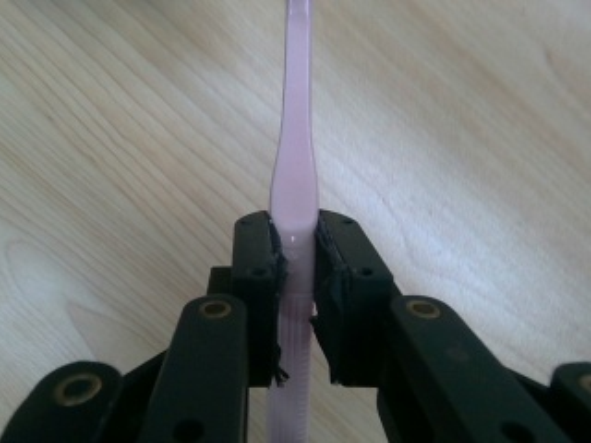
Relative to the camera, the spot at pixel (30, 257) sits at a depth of 0.181 m.
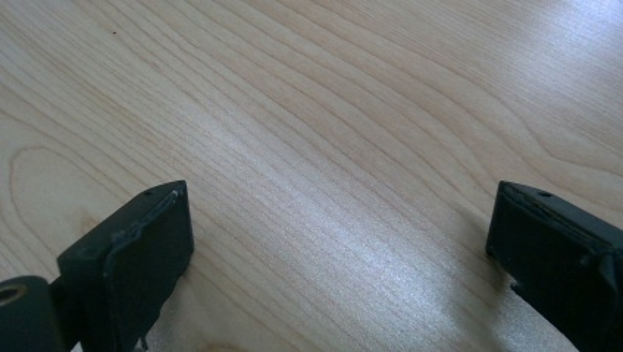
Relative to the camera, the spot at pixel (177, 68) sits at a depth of 0.133 m.
